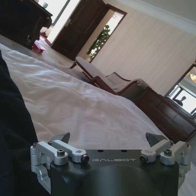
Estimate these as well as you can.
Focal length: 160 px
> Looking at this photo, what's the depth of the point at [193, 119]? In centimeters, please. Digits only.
294
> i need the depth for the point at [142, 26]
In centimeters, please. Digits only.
405
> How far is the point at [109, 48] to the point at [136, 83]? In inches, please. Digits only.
77
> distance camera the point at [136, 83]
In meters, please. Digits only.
3.00
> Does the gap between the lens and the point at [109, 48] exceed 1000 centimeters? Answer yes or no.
no
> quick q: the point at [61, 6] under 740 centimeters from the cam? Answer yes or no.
yes
